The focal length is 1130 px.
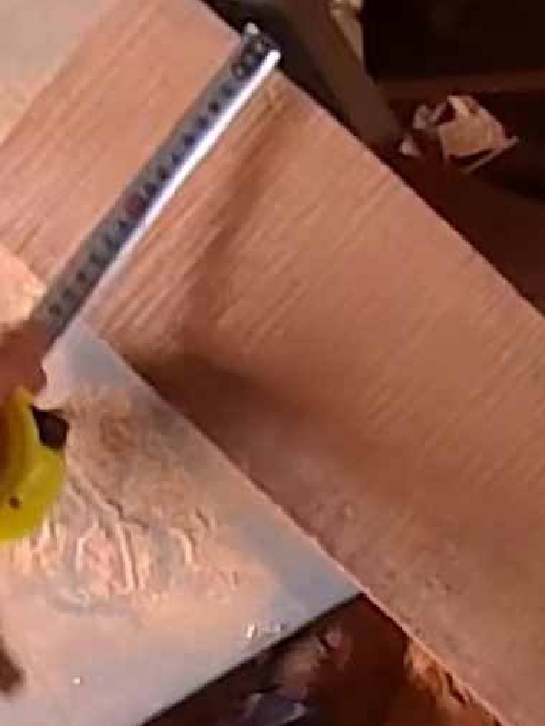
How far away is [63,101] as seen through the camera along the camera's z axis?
56.2 cm

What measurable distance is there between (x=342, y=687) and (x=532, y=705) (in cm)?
71.0

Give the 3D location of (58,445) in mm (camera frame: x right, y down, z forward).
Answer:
(-91, 36, 492)

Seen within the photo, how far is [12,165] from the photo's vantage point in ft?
1.839

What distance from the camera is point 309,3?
0.718 m

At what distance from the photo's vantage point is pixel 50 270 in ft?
1.819

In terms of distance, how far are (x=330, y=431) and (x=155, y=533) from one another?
102 millimetres

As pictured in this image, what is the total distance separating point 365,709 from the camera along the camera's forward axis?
121.4 centimetres

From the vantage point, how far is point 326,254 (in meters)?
0.551

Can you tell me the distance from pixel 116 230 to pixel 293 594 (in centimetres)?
19.3

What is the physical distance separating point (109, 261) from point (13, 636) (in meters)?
0.188

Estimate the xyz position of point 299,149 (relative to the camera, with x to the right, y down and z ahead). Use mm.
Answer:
(14, -98, 555)

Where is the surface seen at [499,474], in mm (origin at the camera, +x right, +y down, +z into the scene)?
(110, 53, 535)

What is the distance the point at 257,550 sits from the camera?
560 mm

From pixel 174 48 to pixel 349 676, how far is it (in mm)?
818

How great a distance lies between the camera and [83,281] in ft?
1.769

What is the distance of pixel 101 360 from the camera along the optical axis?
56.9cm

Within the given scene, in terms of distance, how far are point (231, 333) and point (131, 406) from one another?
0.211ft
